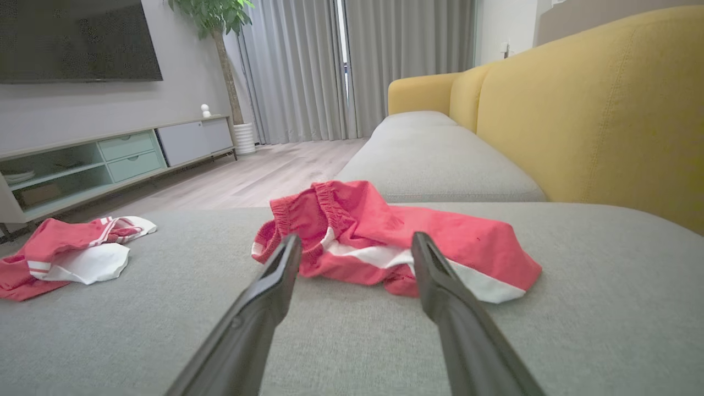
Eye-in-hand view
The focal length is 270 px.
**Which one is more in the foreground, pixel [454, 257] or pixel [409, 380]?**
Pixel [409, 380]

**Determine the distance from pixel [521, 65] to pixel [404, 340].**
42.6 inches

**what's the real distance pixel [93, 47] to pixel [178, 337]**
108.5 inches

